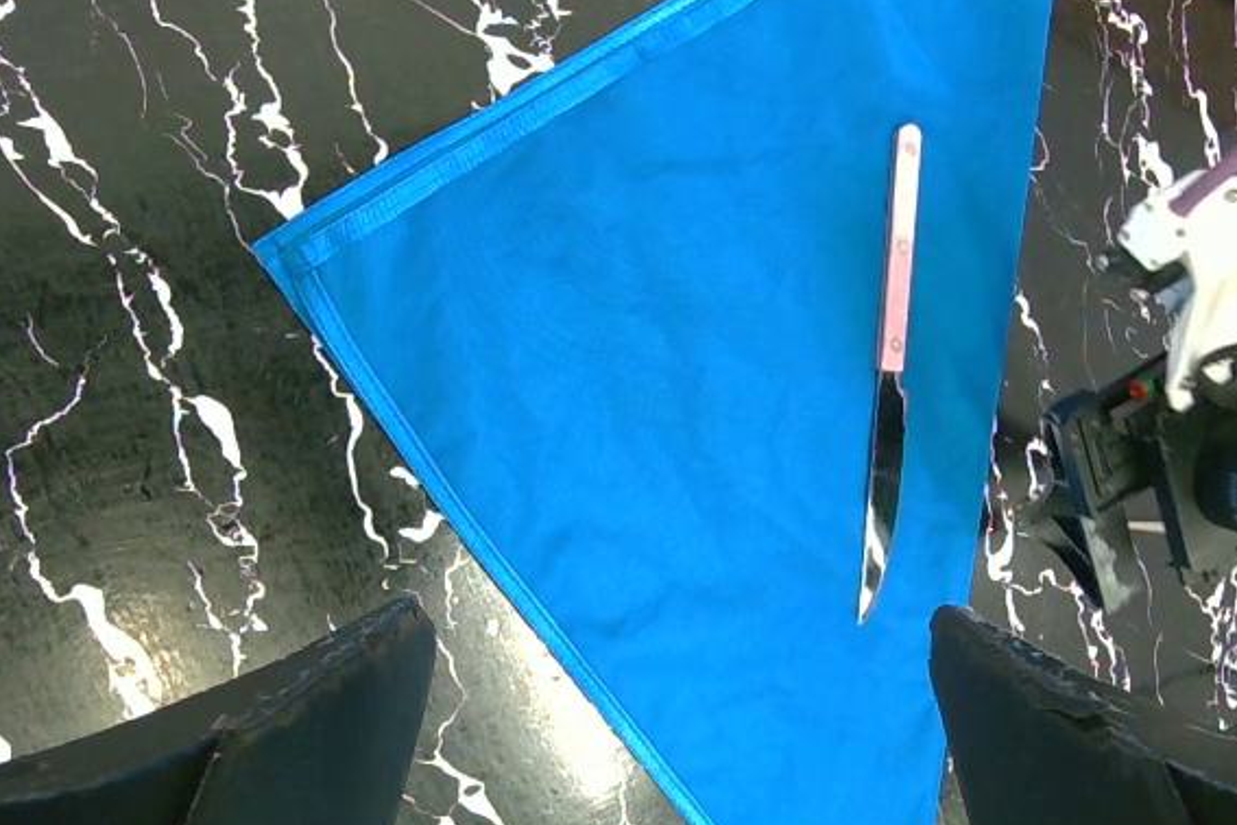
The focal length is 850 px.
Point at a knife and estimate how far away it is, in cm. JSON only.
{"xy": [891, 409], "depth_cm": 41.0}
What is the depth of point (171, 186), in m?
0.282
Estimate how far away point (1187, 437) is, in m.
0.321
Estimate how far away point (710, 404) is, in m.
0.371
